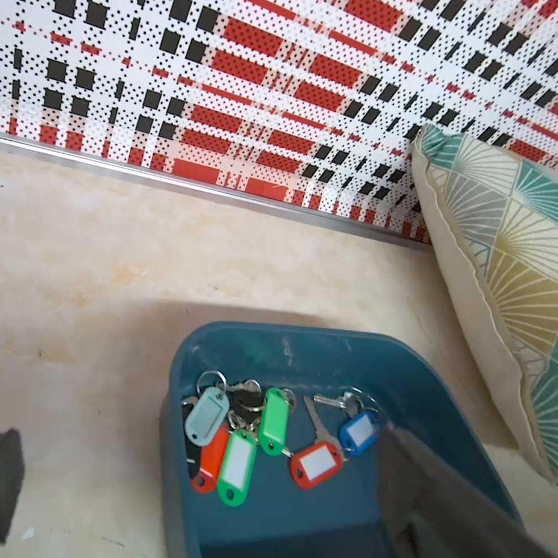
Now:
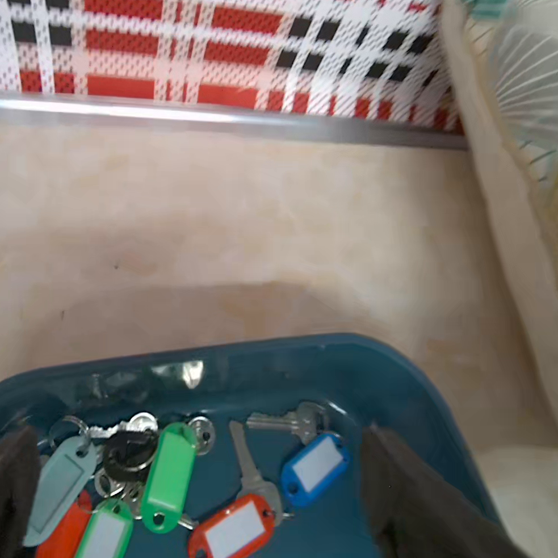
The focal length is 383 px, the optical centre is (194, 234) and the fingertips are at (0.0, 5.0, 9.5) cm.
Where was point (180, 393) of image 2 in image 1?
[273, 371]
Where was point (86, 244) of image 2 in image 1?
[194, 270]
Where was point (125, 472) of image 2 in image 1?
[249, 411]
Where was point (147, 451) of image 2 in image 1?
[259, 402]
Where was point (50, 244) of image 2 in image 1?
[171, 266]
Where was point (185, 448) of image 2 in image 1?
[282, 403]
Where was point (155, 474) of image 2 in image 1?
[265, 418]
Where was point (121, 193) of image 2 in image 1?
[211, 241]
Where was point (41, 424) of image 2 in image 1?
[189, 377]
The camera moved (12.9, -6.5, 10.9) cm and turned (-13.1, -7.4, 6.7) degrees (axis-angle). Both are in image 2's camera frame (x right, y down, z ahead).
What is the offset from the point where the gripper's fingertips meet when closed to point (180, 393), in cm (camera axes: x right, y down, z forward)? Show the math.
In image 1: (273, 371)
Lens distortion: small
Corrected for the turn = (273, 371) rotated by (13.1, 7.4, -6.7) degrees = (331, 269)
Shift in x = 331 - 180 = 151 px
Pixels from centre = 331 - 194 = 137 px
Depth = (focal length * move right - pixels from centre * move ahead) / shift = (383 * 12.9 - 137 * 10.9) / 151 = (4940.7 - 1493.3) / 151 = 3447.4 / 151 = 22.8 cm
Right of the camera ≈ -0.9 cm
Down from the camera ≈ 8.9 cm
Offset = (right, down, depth) - fingertips = (-0.9, 8.9, 22.8) - (0.0, 5.0, 9.5) = (-0.9, 3.9, 13.3) cm
Is that point where the fingertips would close? no
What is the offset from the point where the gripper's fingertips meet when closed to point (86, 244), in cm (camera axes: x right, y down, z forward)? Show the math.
In image 1: (194, 270)
Lens distortion: small
Corrected for the turn = (194, 270) rotated by (13.1, 7.4, -6.7) degrees = (243, 179)
Shift in x = 243 - 86 = 157 px
Pixels from centre = 243 - 194 = 49 px
Depth = (focal length * move right - pixels from centre * move ahead) / shift = (383 * 12.9 - 49 * 10.9) / 157 = (4940.7 - 534.1) / 157 = 4406.6 / 157 = 28.1 cm
Right of the camera = (x - centre x) * depth / focal length = (86 - 194) * 28.1 / 383 = -7.9 cm
Down from the camera = (y - centre y) * depth / focal length = (244 - 234) * 28.1 / 383 = 0.7 cm
Offset = (right, down, depth) - fingertips = (-7.9, 0.7, 28.1) - (0.0, 5.0, 9.5) = (-7.9, -4.3, 18.6) cm
Is that point where the fingertips would close? no
